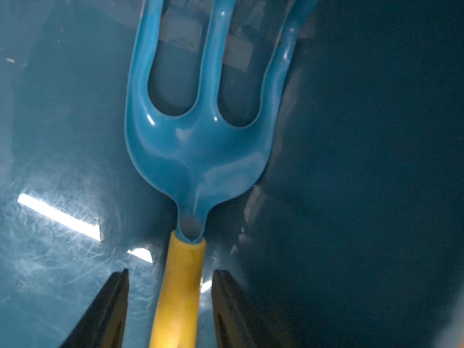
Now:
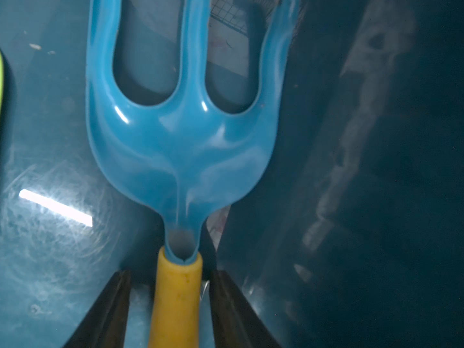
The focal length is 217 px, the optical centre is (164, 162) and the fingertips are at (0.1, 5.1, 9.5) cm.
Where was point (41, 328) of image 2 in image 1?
[27, 300]
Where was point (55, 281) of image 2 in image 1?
[36, 258]
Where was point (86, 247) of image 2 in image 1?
[61, 227]
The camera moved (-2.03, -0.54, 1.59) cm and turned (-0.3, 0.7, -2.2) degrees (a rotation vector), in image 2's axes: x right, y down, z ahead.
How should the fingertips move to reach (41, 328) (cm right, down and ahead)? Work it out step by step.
Match in image 1: (27, 300)
Lens distortion: small
With the camera's turn undone = (27, 300) rotated by (0.3, -0.7, 2.2) degrees = (18, 294)
Parallax in y = 294 - 328 = -34 px
Pixels from centre = 294 - 162 = 132 px
Depth = (focal length * move down - pixels from centre * move ahead) / parallax = (217 * (-0.54) - 132 * 1.59) / (-34) = (-117.18 - 209.88) / (-34) = -327.06 / (-34) = 9.6 cm
Right of the camera: about -5.5 cm
Down from the camera: about 6.9 cm
Offset = (right, down, depth) - fingertips = (-5.5, 6.9, 9.6) - (0.1, 5.1, 9.5) = (-5.6, 1.8, 0.1) cm
Between the fingers? no
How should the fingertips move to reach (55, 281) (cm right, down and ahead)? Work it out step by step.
Match in image 1: (36, 258)
Lens distortion: small
With the camera's turn undone = (36, 258) rotated by (0.3, -0.7, 2.2) degrees = (29, 252)
Parallax in y = 252 - 281 = -29 px
Pixels from centre = 252 - 162 = 90 px
Depth = (focal length * move down - pixels from centre * move ahead) / parallax = (217 * (-0.54) - 90 * 1.59) / (-29) = (-117.18 - 143.1) / (-29) = -260.28 / (-29) = 9.0 cm
Right of the camera: about -4.5 cm
Down from the camera: about 4.6 cm
Offset = (right, down, depth) - fingertips = (-4.5, 4.6, 9.0) - (0.1, 5.1, 9.5) = (-4.6, -0.5, -0.5) cm
Between the fingers? maybe
